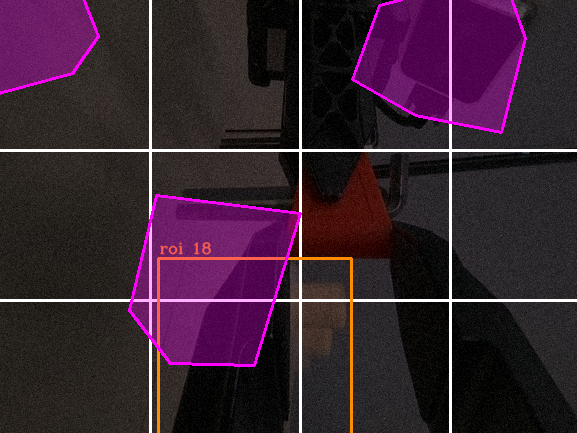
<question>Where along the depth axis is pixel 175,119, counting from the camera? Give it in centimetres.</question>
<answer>Approximately 24.4 cm</answer>
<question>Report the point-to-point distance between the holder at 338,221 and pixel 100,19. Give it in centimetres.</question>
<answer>Approximately 16.5 cm</answer>
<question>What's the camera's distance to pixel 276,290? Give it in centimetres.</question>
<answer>Approximately 6.7 cm</answer>
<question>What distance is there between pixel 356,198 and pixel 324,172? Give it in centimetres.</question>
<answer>Approximately 1.2 cm</answer>
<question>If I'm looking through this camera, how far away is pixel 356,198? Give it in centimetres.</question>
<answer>Approximately 10.0 cm</answer>
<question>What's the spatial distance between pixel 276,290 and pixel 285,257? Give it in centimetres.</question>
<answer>Approximately 1.7 cm</answer>
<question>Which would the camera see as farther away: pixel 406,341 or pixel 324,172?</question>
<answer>Pixel 324,172</answer>
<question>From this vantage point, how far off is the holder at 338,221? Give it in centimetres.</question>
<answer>Approximately 9.4 cm</answer>
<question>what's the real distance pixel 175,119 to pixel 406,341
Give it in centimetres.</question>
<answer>Approximately 21.6 cm</answer>
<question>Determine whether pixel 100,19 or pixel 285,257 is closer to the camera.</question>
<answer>Pixel 285,257</answer>
